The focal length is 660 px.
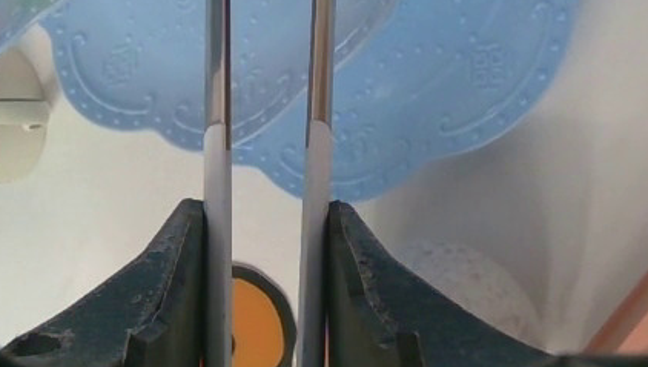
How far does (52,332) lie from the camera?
0.077m

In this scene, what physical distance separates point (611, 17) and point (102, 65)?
211mm

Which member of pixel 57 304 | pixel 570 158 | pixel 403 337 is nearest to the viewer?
pixel 403 337

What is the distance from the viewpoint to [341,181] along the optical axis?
330 mm

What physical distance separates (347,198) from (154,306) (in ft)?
0.810

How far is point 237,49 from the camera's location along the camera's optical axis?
235 millimetres

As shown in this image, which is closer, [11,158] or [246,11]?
[246,11]

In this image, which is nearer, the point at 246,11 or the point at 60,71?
the point at 246,11

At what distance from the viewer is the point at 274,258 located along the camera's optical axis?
0.374 metres

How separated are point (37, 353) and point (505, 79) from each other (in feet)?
0.826

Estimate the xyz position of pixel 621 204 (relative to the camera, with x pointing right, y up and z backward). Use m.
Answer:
(0.123, -0.008, -0.286)

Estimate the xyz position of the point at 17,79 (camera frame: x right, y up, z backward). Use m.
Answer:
(-0.207, 0.070, -0.430)

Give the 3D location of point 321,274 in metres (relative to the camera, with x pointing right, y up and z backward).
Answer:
(-0.001, -0.017, -0.125)

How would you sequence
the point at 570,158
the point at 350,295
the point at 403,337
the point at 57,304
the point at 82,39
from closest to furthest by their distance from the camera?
the point at 403,337
the point at 350,295
the point at 82,39
the point at 570,158
the point at 57,304

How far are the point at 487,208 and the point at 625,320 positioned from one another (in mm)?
72

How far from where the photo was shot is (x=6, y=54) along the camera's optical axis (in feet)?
1.448

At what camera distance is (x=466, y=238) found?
1.049 feet

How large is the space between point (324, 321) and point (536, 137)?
0.202 metres

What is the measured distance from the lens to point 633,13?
272mm

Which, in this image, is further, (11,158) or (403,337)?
(11,158)

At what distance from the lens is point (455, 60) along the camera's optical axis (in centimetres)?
30.1

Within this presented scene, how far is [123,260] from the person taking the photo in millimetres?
434

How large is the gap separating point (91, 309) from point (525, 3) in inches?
9.61
